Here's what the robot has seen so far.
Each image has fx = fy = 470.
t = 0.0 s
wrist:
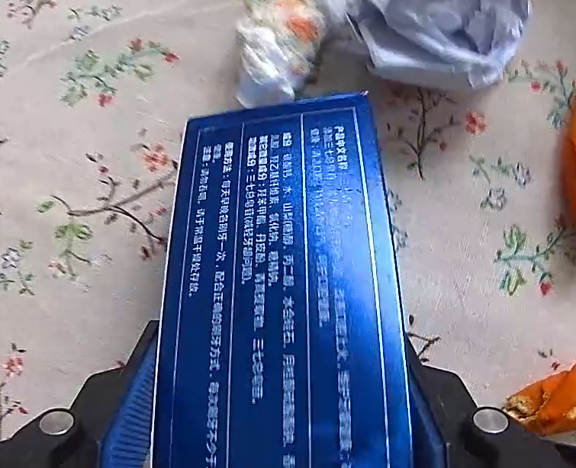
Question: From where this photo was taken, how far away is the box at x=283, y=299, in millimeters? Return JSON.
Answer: {"value_mm": 100}

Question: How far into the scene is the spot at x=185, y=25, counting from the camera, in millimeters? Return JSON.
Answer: {"value_mm": 194}

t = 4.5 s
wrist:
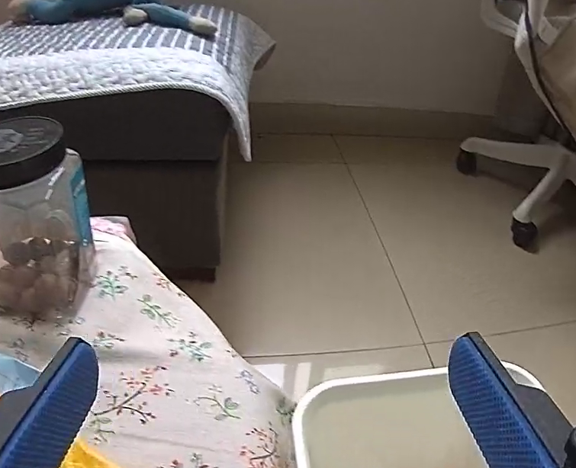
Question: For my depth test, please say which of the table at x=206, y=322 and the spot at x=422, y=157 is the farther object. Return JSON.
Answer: {"value": "spot at x=422, y=157"}

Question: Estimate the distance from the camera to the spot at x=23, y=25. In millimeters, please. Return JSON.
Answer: {"value_mm": 770}

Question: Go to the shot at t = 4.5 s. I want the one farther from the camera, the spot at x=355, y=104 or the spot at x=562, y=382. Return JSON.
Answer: {"value": "spot at x=355, y=104"}

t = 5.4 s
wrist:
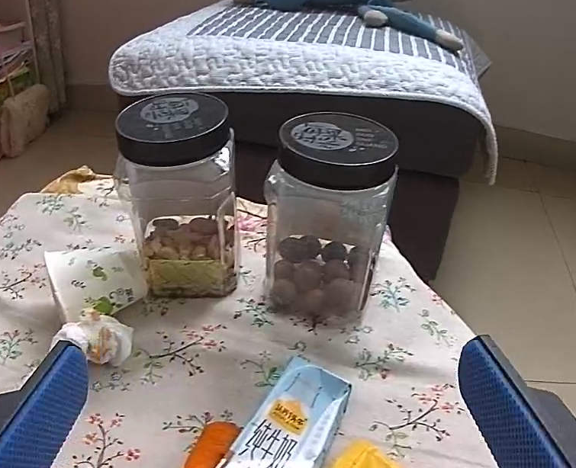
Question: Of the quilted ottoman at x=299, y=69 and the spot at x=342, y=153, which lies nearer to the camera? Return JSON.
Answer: {"value": "spot at x=342, y=153"}

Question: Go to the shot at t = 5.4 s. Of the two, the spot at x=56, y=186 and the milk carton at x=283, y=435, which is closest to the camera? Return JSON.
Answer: {"value": "milk carton at x=283, y=435"}

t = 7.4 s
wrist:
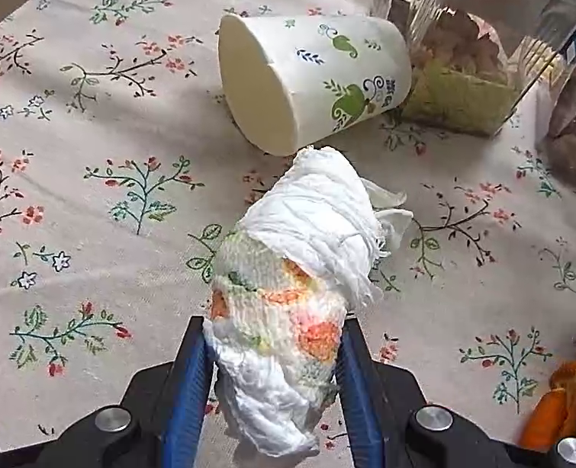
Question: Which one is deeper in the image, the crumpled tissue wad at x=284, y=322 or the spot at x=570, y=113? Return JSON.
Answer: {"value": "spot at x=570, y=113"}

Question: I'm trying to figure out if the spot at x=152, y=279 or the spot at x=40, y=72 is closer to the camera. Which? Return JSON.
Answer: {"value": "spot at x=152, y=279"}

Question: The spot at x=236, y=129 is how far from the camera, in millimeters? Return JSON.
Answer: {"value_mm": 238}

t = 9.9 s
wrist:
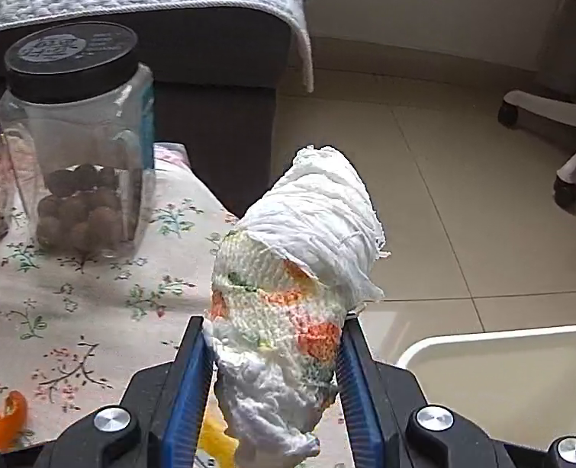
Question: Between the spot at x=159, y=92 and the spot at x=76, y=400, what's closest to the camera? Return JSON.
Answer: {"value": "spot at x=76, y=400"}

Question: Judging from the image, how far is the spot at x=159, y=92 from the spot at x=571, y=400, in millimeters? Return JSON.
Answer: {"value_mm": 597}

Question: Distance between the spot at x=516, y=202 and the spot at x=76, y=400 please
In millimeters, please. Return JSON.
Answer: {"value_mm": 905}

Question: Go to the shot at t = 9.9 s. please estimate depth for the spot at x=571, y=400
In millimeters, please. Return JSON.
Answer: {"value_mm": 366}

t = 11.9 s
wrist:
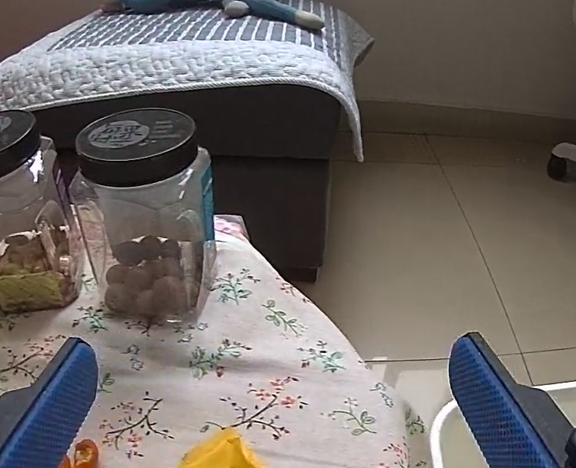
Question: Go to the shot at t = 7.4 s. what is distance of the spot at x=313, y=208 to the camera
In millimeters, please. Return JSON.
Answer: {"value_mm": 115}

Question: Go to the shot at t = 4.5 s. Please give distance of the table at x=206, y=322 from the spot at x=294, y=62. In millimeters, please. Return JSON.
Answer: {"value_mm": 948}

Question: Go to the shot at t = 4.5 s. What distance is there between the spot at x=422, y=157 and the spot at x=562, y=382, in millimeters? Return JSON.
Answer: {"value_mm": 759}

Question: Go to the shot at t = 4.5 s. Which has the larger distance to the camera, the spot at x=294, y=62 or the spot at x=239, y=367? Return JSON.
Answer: {"value": "spot at x=294, y=62"}

